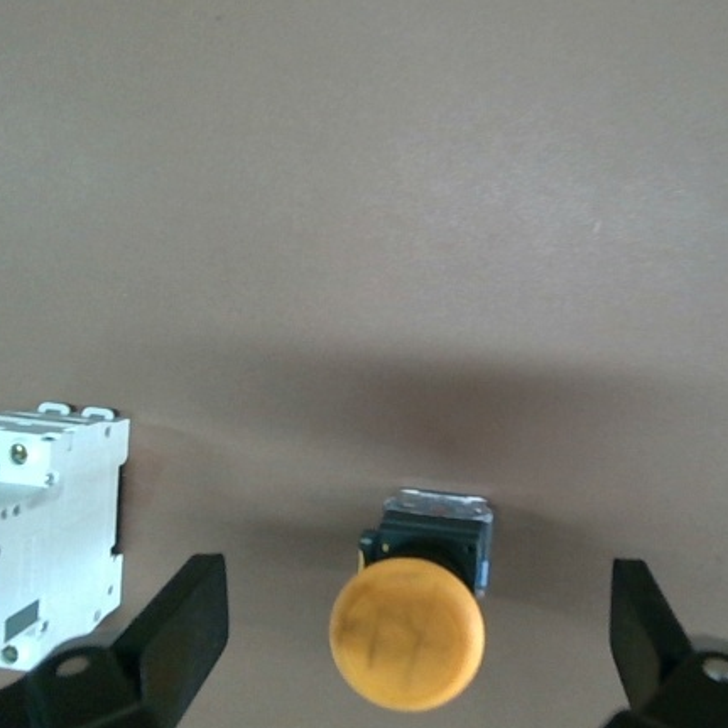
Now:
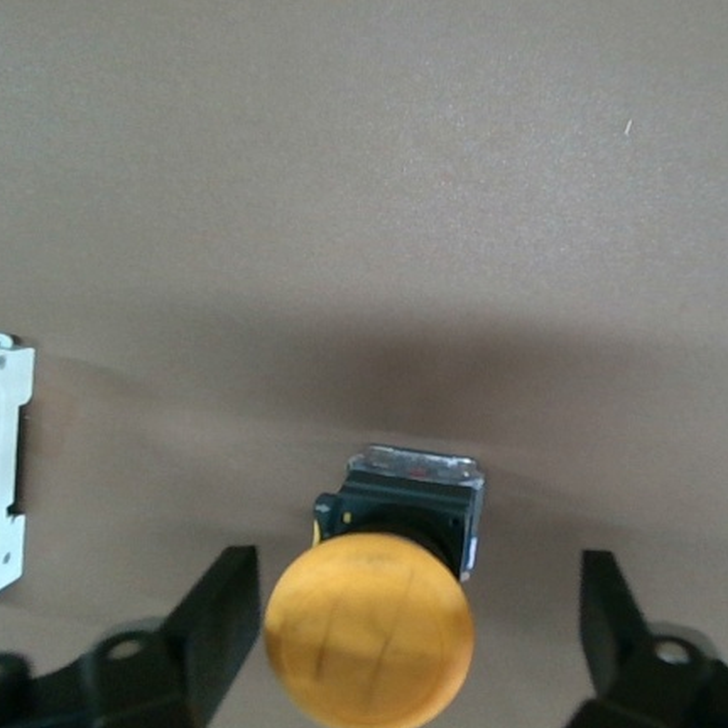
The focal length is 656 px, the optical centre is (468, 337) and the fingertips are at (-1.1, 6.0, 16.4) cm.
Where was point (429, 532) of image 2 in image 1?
[449, 557]
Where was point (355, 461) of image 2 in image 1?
[389, 503]
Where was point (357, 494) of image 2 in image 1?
[392, 529]
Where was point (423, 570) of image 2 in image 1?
[445, 586]
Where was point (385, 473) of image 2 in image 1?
[414, 512]
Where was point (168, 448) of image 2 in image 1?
[237, 494]
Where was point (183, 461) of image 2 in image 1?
[249, 505]
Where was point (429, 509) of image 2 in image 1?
[449, 539]
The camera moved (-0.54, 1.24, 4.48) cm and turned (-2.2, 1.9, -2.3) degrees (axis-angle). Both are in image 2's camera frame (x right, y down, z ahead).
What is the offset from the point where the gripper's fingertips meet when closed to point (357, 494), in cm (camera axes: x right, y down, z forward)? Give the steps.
Same point in image 1: (392, 529)
Lens distortion: small
Without the rotation = (392, 529) rotated by (2.2, -1.9, 2.3) degrees = (364, 499)
Disparity in x = 364 - 357 = 7 px, too small to triangulate
Estimated depth ≈ 15.9 cm
Right of the camera = (x - centre x) · depth / focal length = (357 - 468) · 15.9 / 656 = -2.7 cm
Down from the camera = (y - centre y) · depth / focal length = (494 - 337) · 15.9 / 656 = 3.8 cm
From the fingertips = (right, down, depth) - fingertips = (-2.7, 3.8, 15.9) - (-1.1, 6.0, 16.4) = (-1.6, -2.2, -0.5) cm
Between the fingers? no
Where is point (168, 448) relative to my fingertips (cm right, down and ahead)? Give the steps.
Same point in image 1: (237, 494)
Lens distortion: small
Without the rotation = (237, 494) rotated by (2.2, -1.9, 2.3) degrees = (209, 460)
Disparity in x = 209 - 168 = 41 px
Pixels from centre = 209 - 468 = -259 px
Depth = (focal length · move right - pixels from centre · move ahead) / disparity = (656 · (-0.54) - (-259) · 4.48) / 41 = (-354.24 - (-1160.32)) / 41 = 806.08 / 41 = 19.7 cm
Right of the camera = (x - centre x) · depth / focal length = (168 - 468) · 19.7 / 656 = -9.0 cm
Down from the camera = (y - centre y) · depth / focal length = (448 - 337) · 19.7 / 656 = 3.3 cm
From the fingertips = (right, down, depth) - fingertips = (-9.0, 3.3, 19.7) - (-1.1, 6.0, 16.4) = (-7.9, -2.7, 3.3) cm
Between the fingers? no
